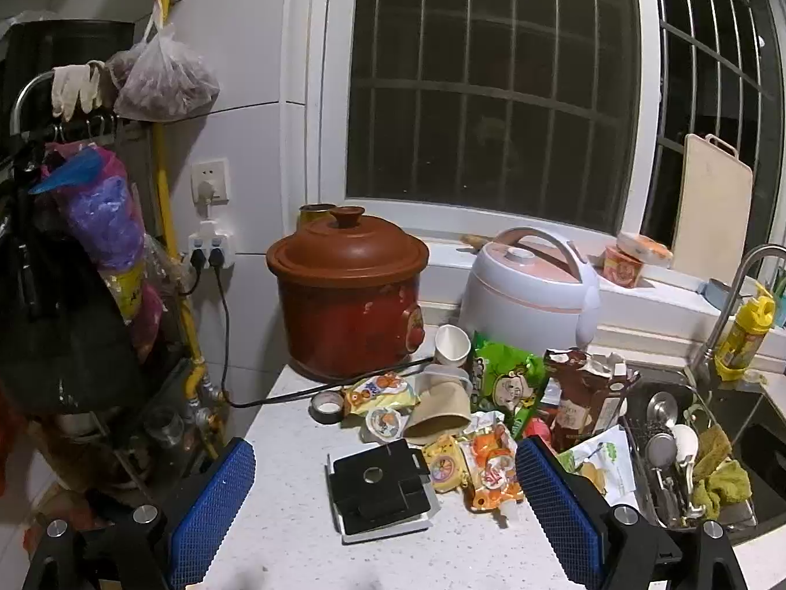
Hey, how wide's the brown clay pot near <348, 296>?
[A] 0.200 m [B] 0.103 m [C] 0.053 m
A
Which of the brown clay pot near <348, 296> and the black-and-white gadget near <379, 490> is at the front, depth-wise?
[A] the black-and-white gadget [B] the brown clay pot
A
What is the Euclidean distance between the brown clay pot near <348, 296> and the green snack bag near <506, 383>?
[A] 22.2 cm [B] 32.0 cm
A
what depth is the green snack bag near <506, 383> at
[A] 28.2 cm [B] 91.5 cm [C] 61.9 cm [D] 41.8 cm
D
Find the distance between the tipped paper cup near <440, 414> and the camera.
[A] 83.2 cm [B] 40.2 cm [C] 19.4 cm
B
